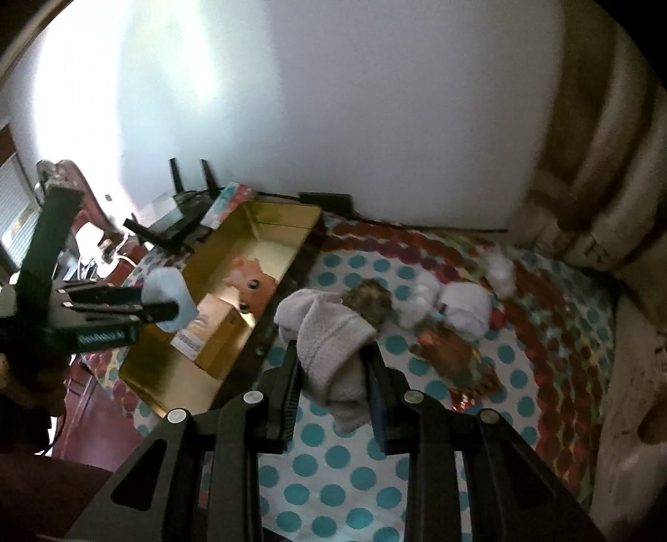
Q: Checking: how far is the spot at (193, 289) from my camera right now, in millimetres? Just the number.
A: 335
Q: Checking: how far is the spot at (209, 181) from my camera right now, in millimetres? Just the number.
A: 432
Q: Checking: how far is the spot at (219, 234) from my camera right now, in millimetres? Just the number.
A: 367
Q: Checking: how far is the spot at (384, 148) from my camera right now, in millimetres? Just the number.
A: 324
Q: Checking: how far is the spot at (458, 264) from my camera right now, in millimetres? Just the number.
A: 327
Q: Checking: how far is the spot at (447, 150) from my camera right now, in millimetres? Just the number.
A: 287
